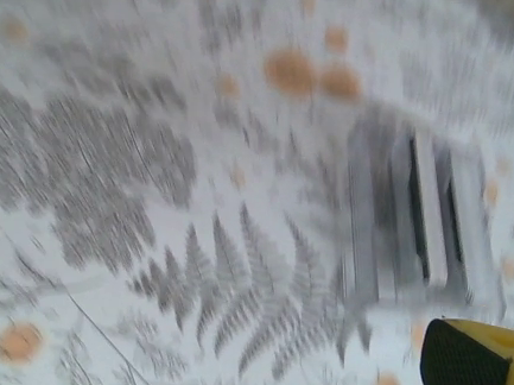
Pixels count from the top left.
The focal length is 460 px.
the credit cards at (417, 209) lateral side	Right
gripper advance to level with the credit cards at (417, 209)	16 centimeters
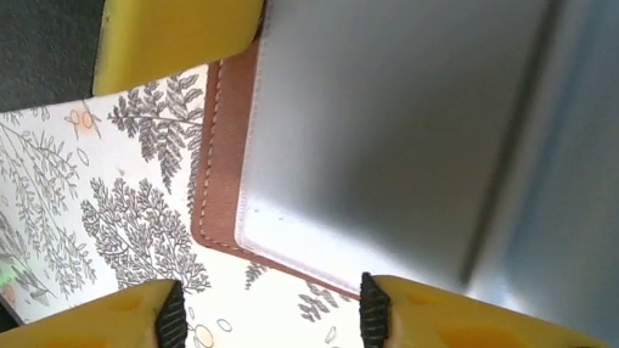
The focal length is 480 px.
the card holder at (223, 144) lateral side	Left
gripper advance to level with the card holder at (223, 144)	5 centimeters
